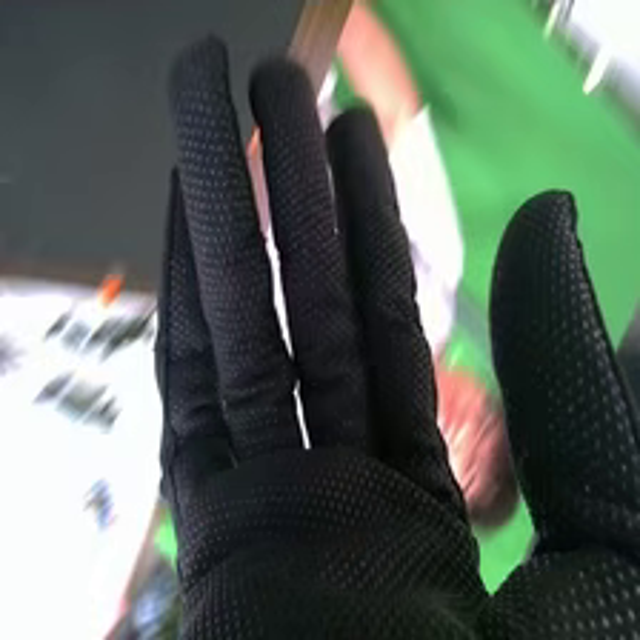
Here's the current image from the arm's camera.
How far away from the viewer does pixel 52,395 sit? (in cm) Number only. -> 22.2
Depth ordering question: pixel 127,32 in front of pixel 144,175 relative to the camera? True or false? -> true
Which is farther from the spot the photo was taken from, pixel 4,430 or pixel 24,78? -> pixel 4,430
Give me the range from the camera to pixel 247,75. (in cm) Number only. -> 27.0
